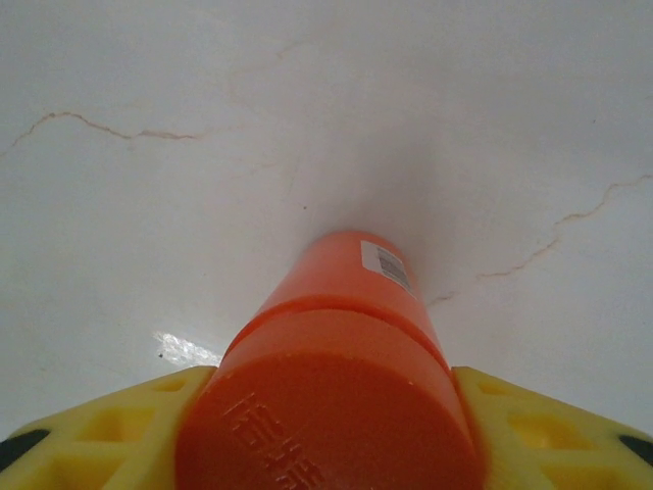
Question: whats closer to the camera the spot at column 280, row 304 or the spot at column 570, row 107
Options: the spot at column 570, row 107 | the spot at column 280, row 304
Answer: the spot at column 280, row 304

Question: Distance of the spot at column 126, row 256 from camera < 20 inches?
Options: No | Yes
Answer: Yes

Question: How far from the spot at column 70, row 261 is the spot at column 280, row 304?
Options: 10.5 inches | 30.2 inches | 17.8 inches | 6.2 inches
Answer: 6.2 inches

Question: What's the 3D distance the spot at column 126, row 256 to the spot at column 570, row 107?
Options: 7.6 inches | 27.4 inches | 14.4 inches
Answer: 7.6 inches

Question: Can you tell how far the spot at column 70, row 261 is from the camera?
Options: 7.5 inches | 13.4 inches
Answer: 7.5 inches

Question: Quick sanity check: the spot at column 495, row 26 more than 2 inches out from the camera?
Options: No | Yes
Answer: Yes

